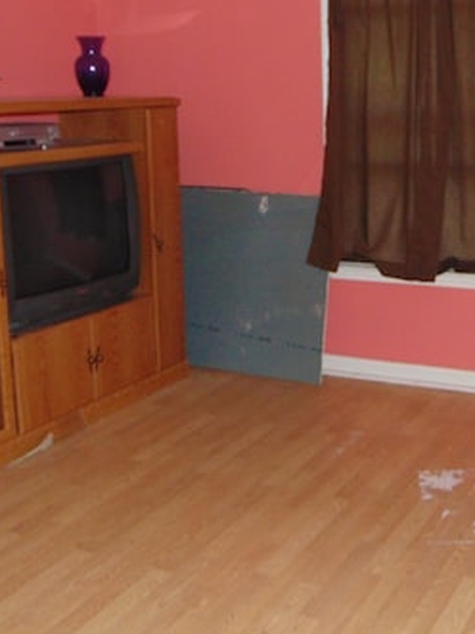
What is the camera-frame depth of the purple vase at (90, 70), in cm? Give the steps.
Edges: (92, 35), (92, 97)
Actual span across the line of sight ≈ 30.3 cm
Span in pixels = 97 - 35 = 62 px
Focal length ≈ 920 px
Distance from the camera = focal length · actual span / span in pixels = 920 · 30.3 / 62 = 449.6 cm
